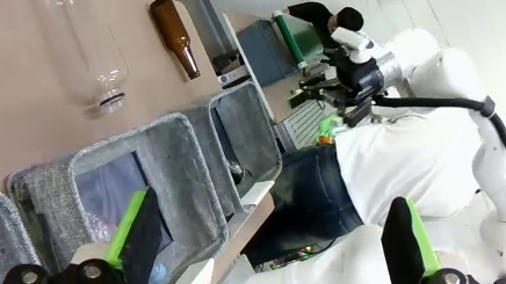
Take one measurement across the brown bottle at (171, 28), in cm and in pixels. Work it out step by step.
Real size ≈ 18.5 cm
Opposite edges: (158, 0), (194, 77)
Size in the image = √((194 − 158)² + (77 − 0)²) = 85 px
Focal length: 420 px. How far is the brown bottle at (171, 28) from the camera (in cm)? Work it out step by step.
Distance = focal length × real size / size in the image = 420 × 18.5 / 85 = 91.4 cm
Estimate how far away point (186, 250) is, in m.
0.64
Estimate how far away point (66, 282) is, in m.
0.10
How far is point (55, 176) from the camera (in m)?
0.40
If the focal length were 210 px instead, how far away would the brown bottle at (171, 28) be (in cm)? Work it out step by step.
Distance = focal length × real size / size in the image = 210 × 18.5 / 85 = 45.7 cm
